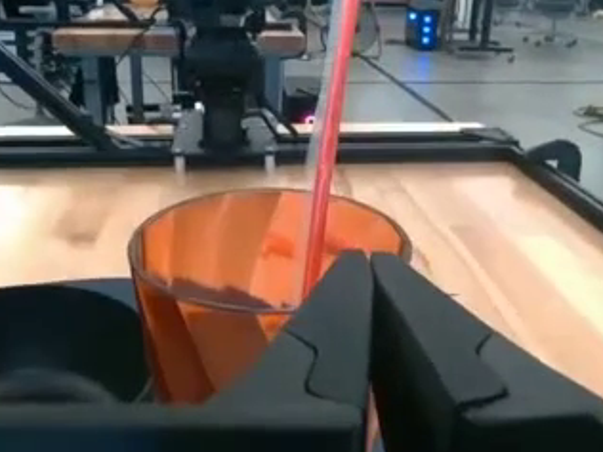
Say the depth of the surface at (237, 365). I need it in cm. Answer in a sentence.
Answer:
I'd say 15.0 centimeters.
Guess how far the surface at (90, 172) is from the lens. I need it in cm. Tell me briefly.
Answer:
About 75.9 centimeters.
Determine the additional camera distance of the surface at (394, 187) over the surface at (124, 325). I need it in cm. Tell me briefly.
Answer:
Approximately 37.9 centimeters.
What's the as-the-crow-flies distance from the surface at (237, 365) to the surface at (124, 325), in cm? Answer in a sentence.
Answer:
It comes to 22.7 centimeters.
What's the camera depth reading for the surface at (27, 279), in cm? Tell me briefly.
Answer:
Looks like 51.1 centimeters.
